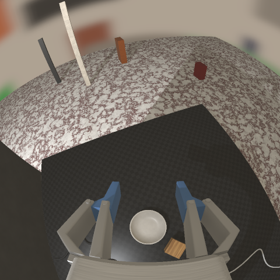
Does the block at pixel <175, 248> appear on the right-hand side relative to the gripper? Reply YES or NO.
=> YES
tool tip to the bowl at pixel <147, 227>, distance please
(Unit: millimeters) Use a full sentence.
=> Distance from the claw tips to the bowl at pixel <147, 227> is estimated at 293mm.
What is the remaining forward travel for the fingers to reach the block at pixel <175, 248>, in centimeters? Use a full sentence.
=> The along-axis distance from the fingertips to the block at pixel <175, 248> works out to 7.3cm.
